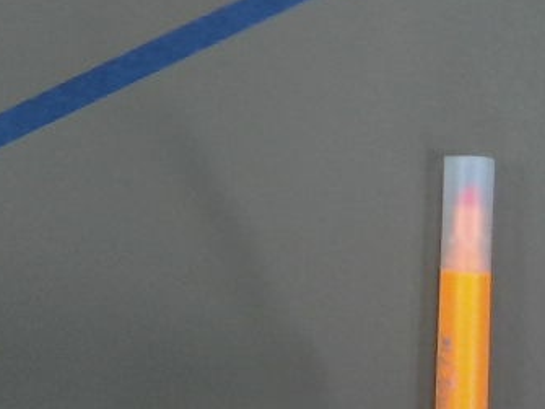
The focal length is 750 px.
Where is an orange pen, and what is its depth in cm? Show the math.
Pixel: (462, 338)
Endpoints: (438, 340), (489, 342)
Size in pixels = sqrt((489 - 438)^2 + (342 - 340)^2) = 51 px
Physical size ≈ 1.5 cm
Distance = focal length * physical size / size in pixels = 750 * 1.5 / 51 = 22.1 cm
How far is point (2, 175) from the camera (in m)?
0.244
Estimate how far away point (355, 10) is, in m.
0.249
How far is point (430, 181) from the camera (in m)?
0.245
